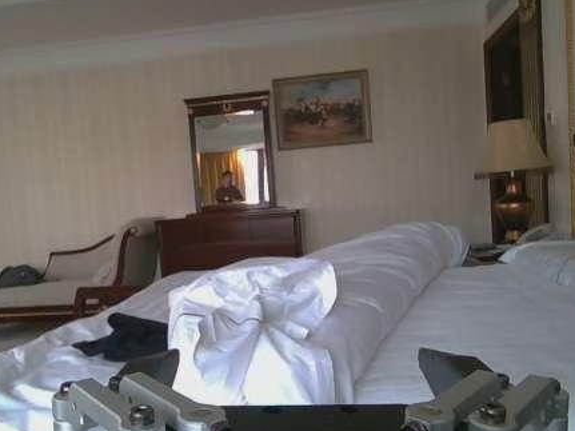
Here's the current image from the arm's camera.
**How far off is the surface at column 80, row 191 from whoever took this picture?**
~15.4 feet

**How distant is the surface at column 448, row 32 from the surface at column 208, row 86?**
~6.7 feet

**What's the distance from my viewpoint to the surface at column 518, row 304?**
~5.6 feet

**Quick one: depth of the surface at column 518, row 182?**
~10.2 feet

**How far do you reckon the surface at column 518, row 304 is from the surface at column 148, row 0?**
~10.9 feet

